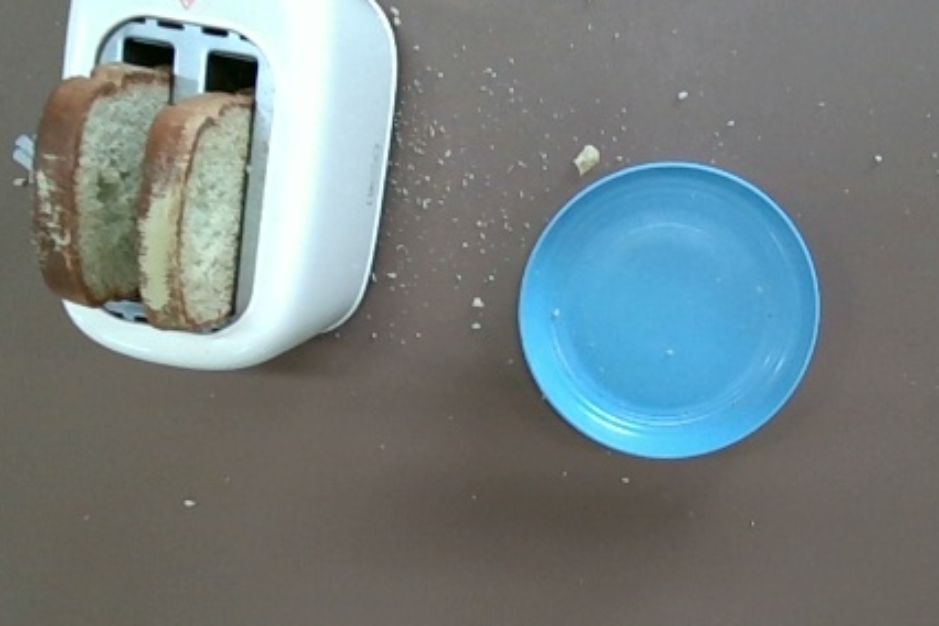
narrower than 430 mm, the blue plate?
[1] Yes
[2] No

1

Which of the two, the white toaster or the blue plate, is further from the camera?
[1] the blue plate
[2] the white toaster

1

